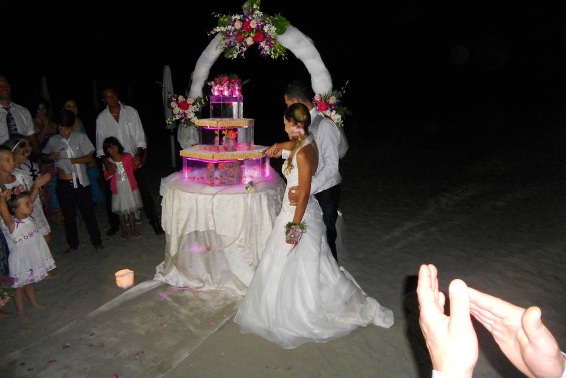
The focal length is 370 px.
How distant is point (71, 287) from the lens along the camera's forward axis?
4.89 m

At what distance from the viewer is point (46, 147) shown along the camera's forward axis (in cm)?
559

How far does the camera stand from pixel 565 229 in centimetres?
735

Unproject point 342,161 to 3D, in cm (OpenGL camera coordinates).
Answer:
(224, 102, -1397)

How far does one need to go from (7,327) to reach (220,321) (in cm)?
229

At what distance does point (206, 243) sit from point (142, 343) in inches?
57.2

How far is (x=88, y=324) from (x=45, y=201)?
3271mm

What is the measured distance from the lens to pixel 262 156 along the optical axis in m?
5.03

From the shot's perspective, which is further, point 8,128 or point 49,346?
point 8,128

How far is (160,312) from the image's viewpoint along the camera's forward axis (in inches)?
172

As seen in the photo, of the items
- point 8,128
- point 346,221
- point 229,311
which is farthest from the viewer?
point 346,221

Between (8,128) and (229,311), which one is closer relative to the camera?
(229,311)

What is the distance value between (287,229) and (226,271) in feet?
5.22

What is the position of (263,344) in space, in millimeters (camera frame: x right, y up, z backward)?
(-199, -1566, -3770)

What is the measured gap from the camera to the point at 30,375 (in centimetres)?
333

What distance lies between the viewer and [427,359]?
360cm

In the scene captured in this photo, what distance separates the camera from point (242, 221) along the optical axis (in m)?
4.56

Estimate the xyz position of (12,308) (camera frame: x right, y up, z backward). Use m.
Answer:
(-3.21, -1.41, -4.43)

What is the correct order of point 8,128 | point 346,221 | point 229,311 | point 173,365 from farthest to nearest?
point 346,221, point 8,128, point 229,311, point 173,365

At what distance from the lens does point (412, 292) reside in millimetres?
4922

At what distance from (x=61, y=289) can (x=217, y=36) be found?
155 inches

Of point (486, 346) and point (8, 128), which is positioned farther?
point (8, 128)

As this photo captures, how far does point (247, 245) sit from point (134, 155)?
2983 mm
